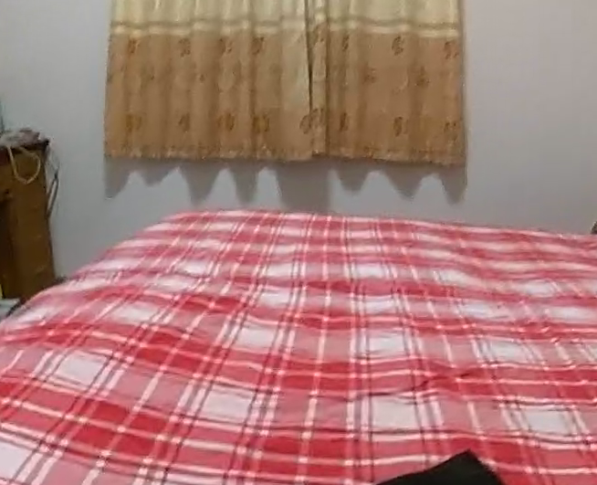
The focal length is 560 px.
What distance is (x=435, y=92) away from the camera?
2.267m

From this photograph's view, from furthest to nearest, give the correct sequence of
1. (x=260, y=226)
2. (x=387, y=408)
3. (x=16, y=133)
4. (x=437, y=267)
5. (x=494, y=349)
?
1. (x=16, y=133)
2. (x=260, y=226)
3. (x=437, y=267)
4. (x=494, y=349)
5. (x=387, y=408)

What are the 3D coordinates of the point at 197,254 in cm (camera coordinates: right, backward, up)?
(-20.1, -110.9, -2.2)

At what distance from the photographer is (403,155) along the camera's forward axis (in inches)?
92.16

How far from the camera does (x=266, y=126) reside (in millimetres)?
2350

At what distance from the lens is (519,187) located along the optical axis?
7.762 feet

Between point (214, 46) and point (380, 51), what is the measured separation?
69.5 cm

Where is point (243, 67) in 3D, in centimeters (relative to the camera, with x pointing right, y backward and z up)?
(-22.3, -229.7, 75.4)

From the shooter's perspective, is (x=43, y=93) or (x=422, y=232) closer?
(x=422, y=232)

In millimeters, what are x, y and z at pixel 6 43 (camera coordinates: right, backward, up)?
(-1416, -2419, 1068)

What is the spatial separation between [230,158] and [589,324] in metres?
1.902

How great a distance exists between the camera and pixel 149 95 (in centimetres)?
236.9

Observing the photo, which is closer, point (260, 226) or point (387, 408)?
point (387, 408)

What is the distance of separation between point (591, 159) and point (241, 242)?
1.859 m

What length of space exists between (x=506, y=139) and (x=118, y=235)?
1831mm

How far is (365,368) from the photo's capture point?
0.624m

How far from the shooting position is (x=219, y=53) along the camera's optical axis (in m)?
2.303

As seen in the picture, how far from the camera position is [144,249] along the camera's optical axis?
3.744ft

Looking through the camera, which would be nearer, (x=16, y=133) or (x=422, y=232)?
(x=422, y=232)

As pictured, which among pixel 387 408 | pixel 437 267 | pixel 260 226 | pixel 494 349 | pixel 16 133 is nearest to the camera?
pixel 387 408

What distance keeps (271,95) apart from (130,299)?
1.708m

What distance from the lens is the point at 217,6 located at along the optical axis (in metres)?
2.260

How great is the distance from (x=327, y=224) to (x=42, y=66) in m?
1.837
